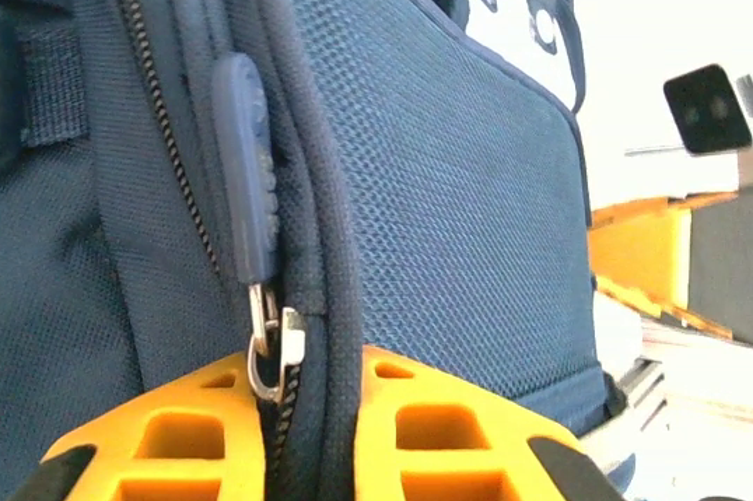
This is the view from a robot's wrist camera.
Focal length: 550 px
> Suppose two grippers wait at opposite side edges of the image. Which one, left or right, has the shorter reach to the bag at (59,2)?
left
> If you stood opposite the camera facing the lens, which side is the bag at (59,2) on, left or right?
right
